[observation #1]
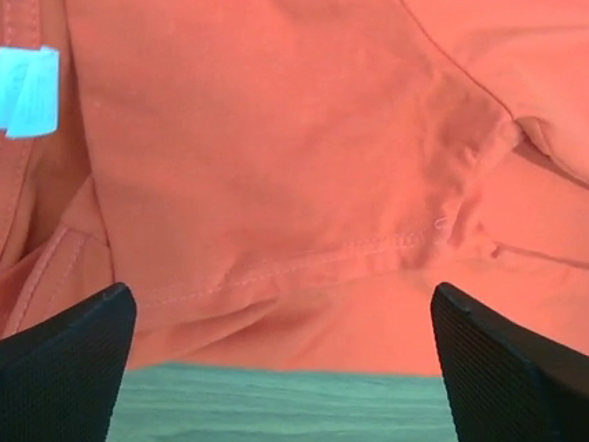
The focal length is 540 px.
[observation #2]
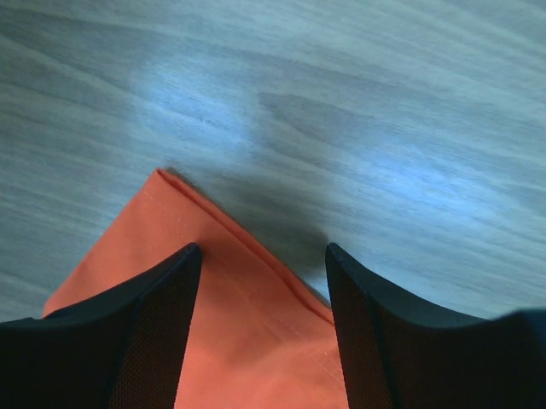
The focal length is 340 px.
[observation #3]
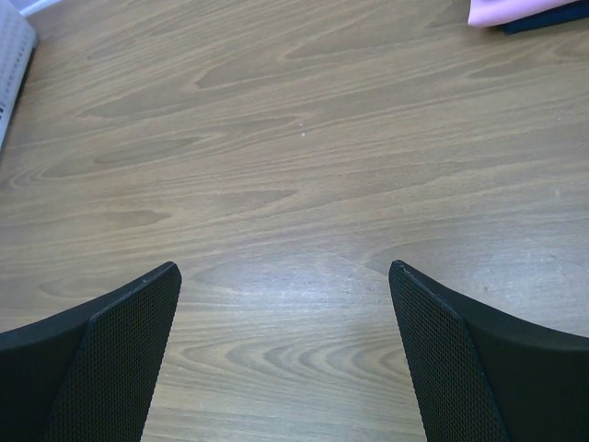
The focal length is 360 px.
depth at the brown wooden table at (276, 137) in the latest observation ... 33.4 cm
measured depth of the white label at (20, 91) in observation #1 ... 16.9 cm
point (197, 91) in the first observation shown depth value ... 21.3 cm
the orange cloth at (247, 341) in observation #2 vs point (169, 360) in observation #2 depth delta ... 6.1 cm
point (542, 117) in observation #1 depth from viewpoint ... 28.7 cm
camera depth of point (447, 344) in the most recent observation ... 9.3 cm
